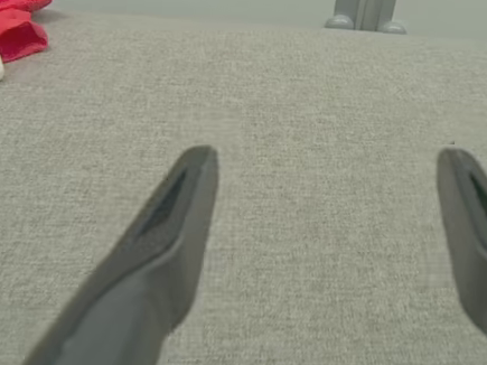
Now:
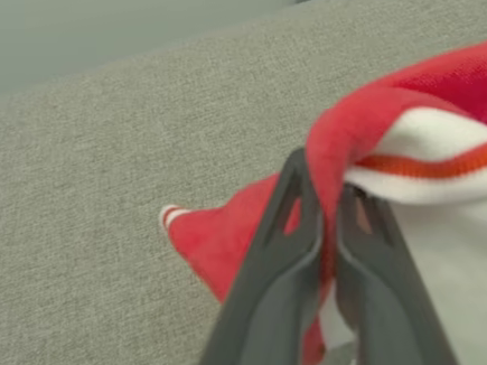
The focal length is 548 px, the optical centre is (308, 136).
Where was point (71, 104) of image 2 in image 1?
[131, 23]
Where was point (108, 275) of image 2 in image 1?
[131, 114]
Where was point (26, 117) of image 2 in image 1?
[93, 20]
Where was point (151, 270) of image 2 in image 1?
[166, 120]
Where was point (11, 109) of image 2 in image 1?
[82, 14]
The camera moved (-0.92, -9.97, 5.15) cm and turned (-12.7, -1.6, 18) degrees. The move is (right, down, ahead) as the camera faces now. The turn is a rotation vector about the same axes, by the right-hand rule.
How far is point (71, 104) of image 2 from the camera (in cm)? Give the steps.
Same point in image 1: (131, 23)
Lens distortion: small
Without the rotation = (131, 23) rotated by (12.7, 1.6, -18) degrees = (90, -45)
Parallax in y = -45 - 104 = -149 px
Pixels from centre = -45 - 136 = -181 px
Depth = (focal length * move down - pixels from centre * move ahead) / parallax = (548 * (-9.97) - (-181) * 5.15) / (-149) = (-5463.56 - (-932.15)) / (-149) = -4531.41 / (-149) = 30.4 cm
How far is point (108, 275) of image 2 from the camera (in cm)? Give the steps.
Same point in image 1: (131, 114)
Lens distortion: small
Without the rotation = (131, 114) rotated by (12.7, 1.6, -18) degrees = (127, 47)
Parallax in y = 47 - 275 = -228 px
Pixels from centre = 47 - 136 = -89 px
Depth = (focal length * move down - pixels from centre * move ahead) / parallax = (548 * (-9.97) - (-89) * 5.15) / (-228) = (-5463.56 - (-458.35)) / (-228) = -5005.21 / (-228) = 22.0 cm
